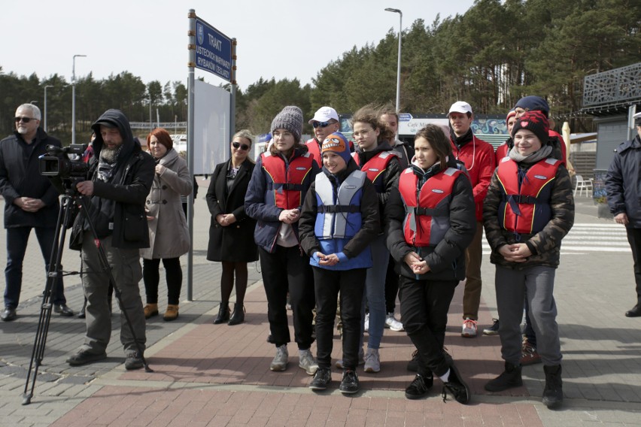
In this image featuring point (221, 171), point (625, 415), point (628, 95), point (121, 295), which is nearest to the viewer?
point (625, 415)

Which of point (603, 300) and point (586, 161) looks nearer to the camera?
point (603, 300)

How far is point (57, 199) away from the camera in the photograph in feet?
21.1

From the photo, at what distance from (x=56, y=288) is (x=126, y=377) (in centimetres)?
240

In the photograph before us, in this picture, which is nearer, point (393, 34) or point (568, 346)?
point (568, 346)

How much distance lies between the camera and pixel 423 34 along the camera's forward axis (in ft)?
215

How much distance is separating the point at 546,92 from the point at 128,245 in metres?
41.8

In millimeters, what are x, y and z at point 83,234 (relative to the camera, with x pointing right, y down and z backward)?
(-1852, 168, -4945)

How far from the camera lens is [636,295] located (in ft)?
25.5

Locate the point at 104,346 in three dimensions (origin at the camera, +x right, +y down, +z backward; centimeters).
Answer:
(-174, 107, -510)

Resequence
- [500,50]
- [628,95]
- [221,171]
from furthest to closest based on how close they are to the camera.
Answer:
[500,50], [628,95], [221,171]

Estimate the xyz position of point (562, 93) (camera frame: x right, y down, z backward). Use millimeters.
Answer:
(16929, -8399, -44219)

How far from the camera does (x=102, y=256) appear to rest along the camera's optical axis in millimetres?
4746

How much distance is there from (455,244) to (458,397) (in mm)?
1019

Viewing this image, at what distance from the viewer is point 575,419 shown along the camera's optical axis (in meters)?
3.91

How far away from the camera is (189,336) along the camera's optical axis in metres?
5.89

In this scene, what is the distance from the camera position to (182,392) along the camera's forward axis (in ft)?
14.5

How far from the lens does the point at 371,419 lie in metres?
3.91

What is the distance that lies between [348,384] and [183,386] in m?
1.20

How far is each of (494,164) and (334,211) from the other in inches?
78.9

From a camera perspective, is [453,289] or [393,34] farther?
[393,34]

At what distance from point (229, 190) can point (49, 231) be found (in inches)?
76.6

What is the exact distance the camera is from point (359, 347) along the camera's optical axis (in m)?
4.89
